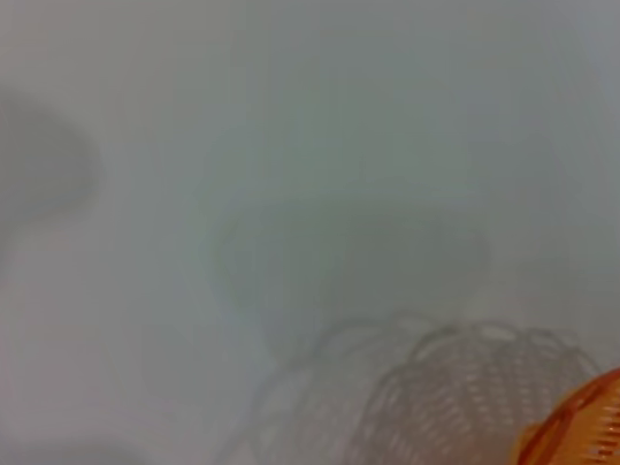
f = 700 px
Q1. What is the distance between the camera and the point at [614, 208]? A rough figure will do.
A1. 34 cm

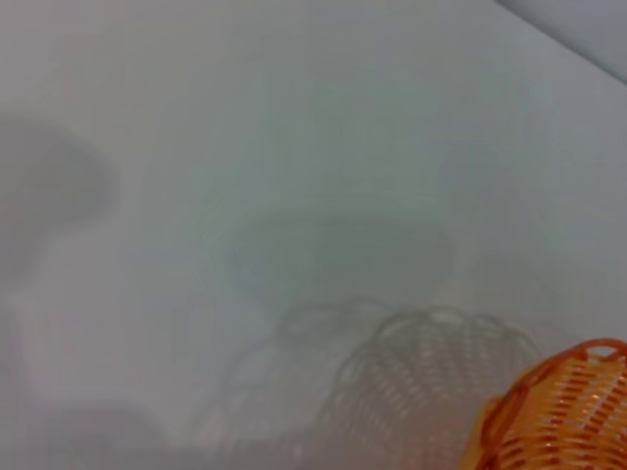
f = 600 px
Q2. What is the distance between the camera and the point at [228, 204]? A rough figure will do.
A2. 21 cm

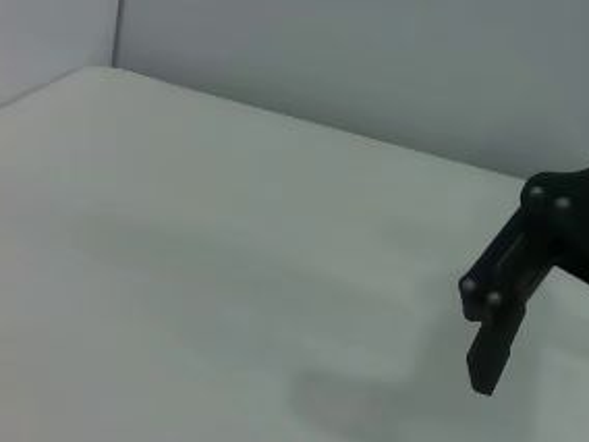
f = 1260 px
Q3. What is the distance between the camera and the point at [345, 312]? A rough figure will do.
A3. 65 cm

